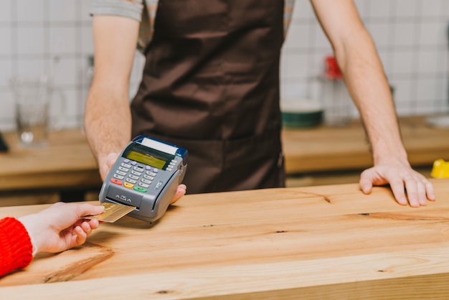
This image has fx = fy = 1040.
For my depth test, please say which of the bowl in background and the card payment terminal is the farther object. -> the bowl in background
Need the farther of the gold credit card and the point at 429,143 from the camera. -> the point at 429,143
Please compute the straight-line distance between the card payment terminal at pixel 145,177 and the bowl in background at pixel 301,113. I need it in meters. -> 1.63 m
